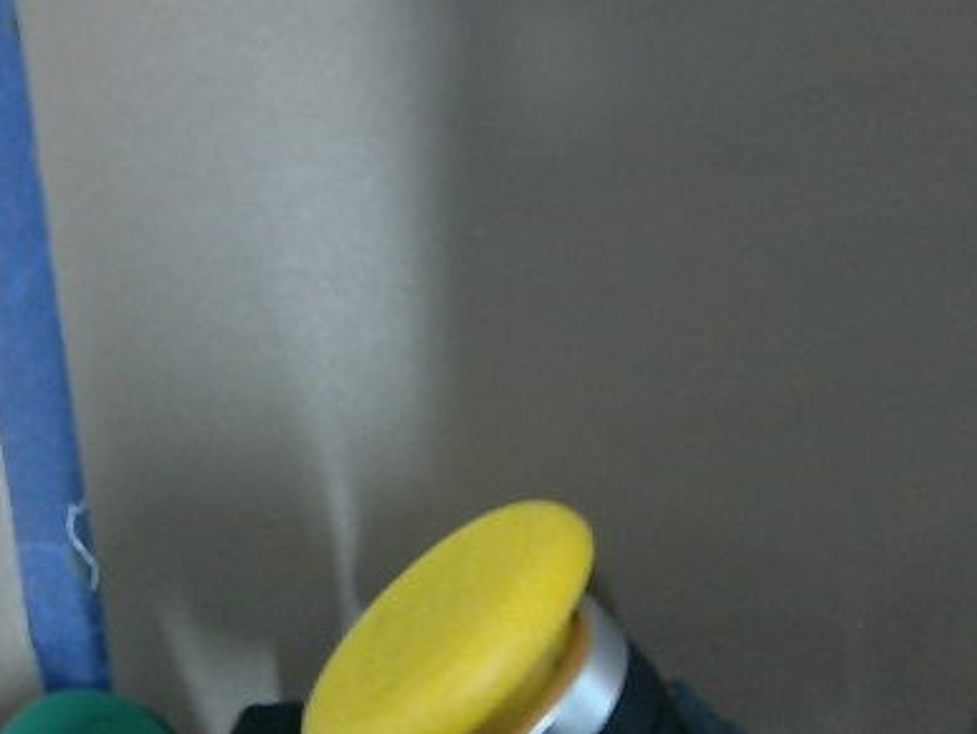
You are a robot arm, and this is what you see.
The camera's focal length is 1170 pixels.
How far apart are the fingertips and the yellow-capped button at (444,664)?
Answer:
approx. 5.2 cm
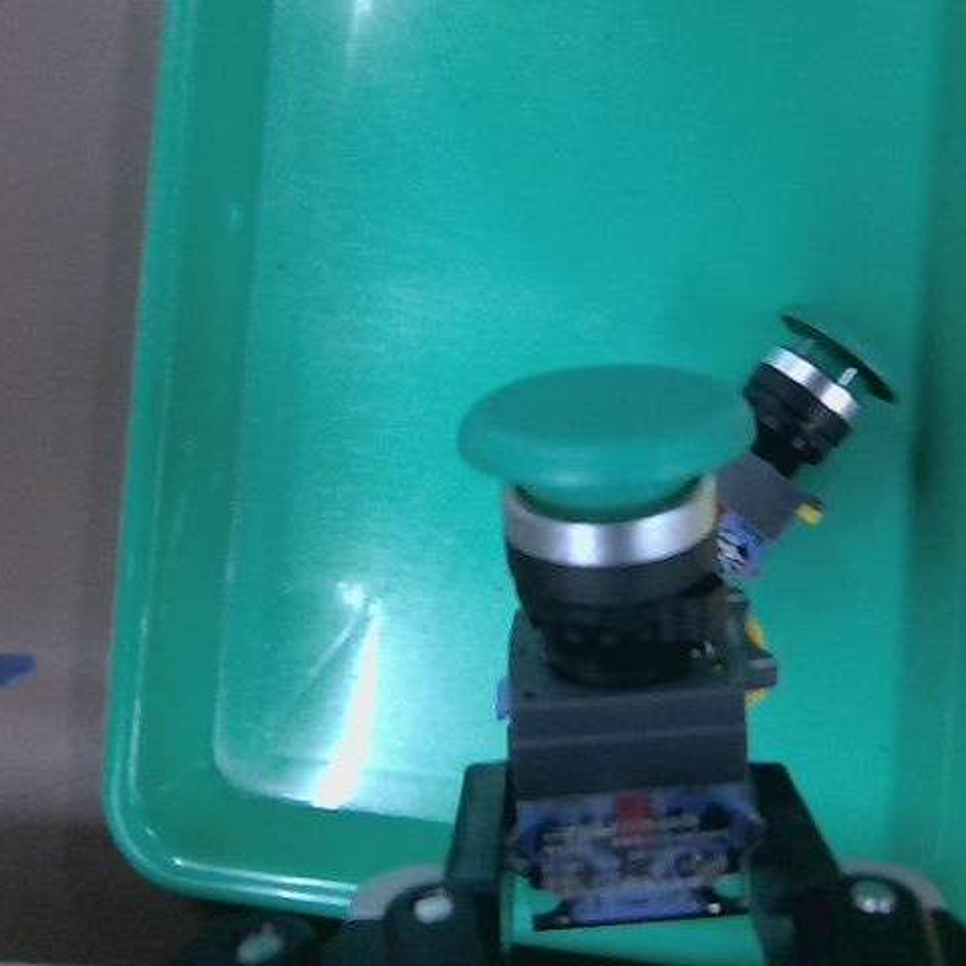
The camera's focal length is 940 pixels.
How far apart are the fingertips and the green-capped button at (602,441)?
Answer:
approx. 7.3 cm
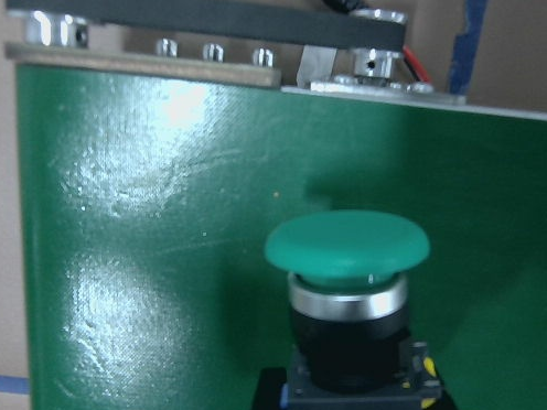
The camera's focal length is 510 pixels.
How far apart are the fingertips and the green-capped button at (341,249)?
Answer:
approx. 5.9 cm
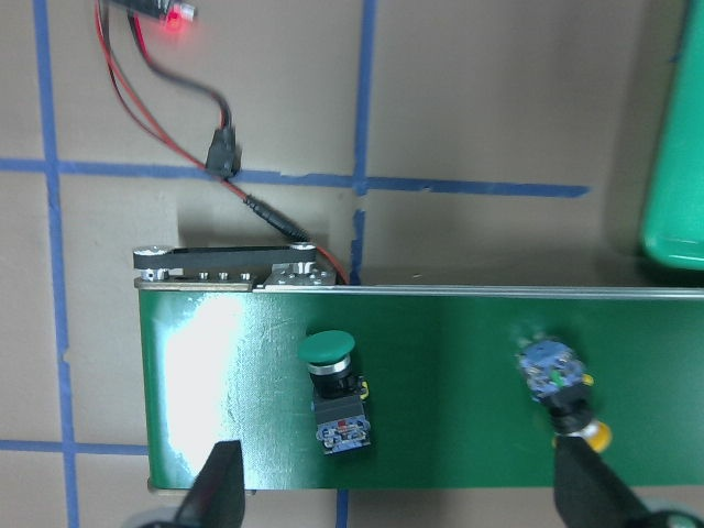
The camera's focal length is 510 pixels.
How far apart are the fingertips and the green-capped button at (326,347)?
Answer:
approx. 19.2 cm
